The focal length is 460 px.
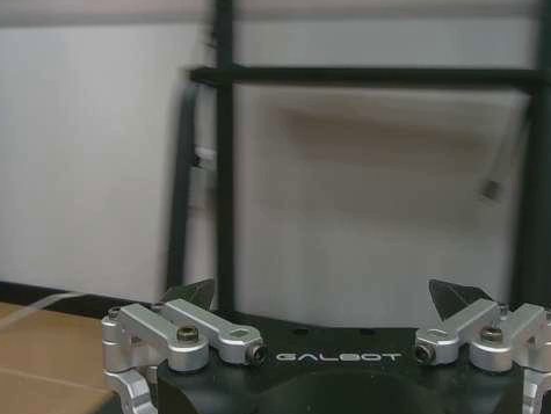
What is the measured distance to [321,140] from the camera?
0.897 metres

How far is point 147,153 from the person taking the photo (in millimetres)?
1019

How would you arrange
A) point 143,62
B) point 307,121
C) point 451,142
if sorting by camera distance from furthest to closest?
point 143,62, point 307,121, point 451,142

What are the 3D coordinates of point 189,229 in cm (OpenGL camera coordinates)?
(-13.1, -3.3, -70.9)

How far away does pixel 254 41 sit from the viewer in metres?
0.892

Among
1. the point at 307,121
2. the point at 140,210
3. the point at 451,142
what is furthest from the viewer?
the point at 140,210

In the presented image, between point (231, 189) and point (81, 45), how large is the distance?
0.501 m

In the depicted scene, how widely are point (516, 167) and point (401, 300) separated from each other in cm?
34.3

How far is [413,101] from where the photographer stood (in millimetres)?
828

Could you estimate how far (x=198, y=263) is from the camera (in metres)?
1.039

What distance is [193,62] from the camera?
934 mm

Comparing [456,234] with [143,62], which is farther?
[143,62]

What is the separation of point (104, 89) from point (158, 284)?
1.511 feet

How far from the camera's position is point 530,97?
0.655 meters

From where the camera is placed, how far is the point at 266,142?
0.933 metres

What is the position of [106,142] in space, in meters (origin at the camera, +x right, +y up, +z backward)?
(-0.383, 0.148, -1.044)

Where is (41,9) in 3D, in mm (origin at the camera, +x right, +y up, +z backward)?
(-522, 441, -1013)

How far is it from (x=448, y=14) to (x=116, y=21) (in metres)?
0.677

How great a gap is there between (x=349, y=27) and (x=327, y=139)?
0.217 m

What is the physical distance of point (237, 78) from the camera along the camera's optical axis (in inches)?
24.40

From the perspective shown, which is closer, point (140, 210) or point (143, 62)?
point (143, 62)

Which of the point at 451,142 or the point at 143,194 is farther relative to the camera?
the point at 143,194

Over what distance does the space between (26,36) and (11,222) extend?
459 mm
